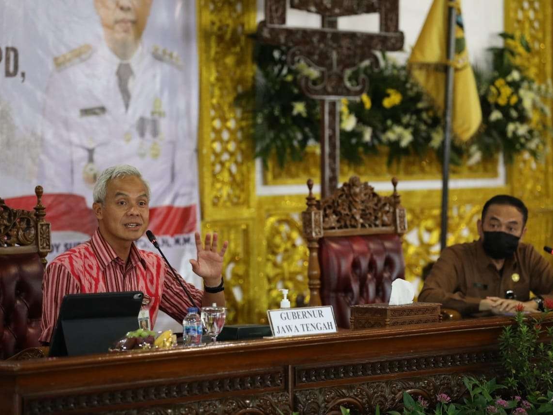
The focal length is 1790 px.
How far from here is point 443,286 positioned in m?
7.59

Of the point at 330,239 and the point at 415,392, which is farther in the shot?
the point at 330,239

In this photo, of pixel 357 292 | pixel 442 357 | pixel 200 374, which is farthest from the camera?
pixel 357 292

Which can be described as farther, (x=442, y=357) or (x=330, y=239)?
(x=330, y=239)

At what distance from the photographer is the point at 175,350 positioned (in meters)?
4.54

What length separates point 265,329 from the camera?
5.20m

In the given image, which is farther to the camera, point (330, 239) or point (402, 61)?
point (402, 61)

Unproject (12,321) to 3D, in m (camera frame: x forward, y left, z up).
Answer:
(6.35, 0.94, -0.40)

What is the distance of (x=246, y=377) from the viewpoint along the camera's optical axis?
4840 mm

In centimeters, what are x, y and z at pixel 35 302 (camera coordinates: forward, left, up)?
(644, 87, -34)

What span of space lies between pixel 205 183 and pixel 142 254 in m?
4.41

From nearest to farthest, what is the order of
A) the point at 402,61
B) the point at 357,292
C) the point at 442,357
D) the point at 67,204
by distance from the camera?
the point at 442,357 → the point at 357,292 → the point at 67,204 → the point at 402,61

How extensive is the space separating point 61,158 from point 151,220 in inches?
33.7

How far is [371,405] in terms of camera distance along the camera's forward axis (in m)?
5.22

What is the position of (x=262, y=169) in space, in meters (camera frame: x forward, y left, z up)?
(10.92, 0.08, 0.23)

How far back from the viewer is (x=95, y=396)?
14.3 ft

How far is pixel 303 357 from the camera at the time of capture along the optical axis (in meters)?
5.01

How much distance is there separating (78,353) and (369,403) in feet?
3.35

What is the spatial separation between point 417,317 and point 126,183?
1055 mm

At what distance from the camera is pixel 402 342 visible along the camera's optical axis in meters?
5.39

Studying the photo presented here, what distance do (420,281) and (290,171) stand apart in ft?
5.14

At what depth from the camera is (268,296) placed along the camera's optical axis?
433 inches

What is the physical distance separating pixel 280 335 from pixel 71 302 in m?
0.76
